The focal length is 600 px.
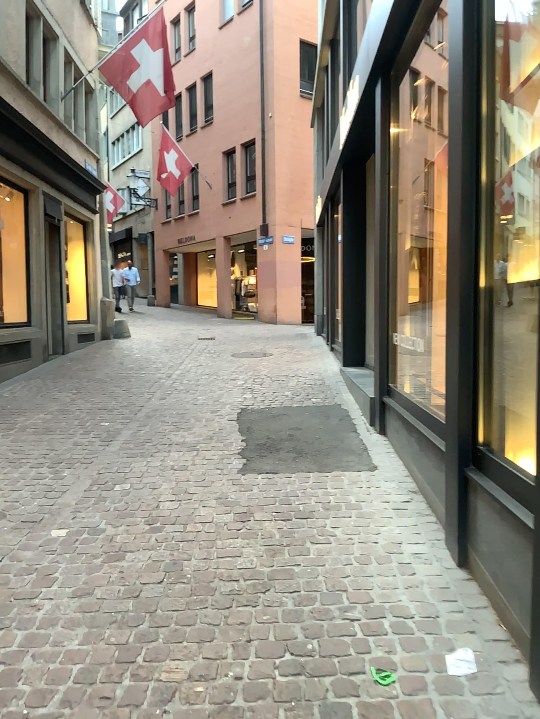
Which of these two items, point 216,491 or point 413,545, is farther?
point 216,491

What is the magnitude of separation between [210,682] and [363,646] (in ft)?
1.75

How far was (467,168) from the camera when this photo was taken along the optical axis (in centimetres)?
256

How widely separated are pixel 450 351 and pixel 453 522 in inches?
30.1

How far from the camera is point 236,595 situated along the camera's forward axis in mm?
2441

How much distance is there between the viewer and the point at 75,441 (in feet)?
15.7

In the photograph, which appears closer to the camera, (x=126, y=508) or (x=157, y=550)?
(x=157, y=550)

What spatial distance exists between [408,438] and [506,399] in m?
1.33

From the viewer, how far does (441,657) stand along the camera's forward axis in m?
2.00

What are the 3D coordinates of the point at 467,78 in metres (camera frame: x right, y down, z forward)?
(0.83, -1.14, 2.51)

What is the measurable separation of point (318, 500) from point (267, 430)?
1.59 m

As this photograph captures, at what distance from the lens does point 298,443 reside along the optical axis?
457cm

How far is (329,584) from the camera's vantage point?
2.51m

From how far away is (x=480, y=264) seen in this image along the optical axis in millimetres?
2561

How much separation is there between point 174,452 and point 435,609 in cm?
256

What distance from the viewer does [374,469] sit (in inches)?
156

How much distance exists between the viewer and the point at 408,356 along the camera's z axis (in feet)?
12.8

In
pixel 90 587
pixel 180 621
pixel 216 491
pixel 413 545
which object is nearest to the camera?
pixel 180 621

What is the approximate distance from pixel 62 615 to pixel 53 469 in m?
1.89

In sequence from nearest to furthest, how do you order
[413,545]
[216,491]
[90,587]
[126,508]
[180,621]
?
[180,621] → [90,587] → [413,545] → [126,508] → [216,491]

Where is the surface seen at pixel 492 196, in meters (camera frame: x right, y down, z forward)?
(0.95, -0.66, 2.56)

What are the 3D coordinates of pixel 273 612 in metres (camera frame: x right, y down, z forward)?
(0.02, 1.00, 2.31)
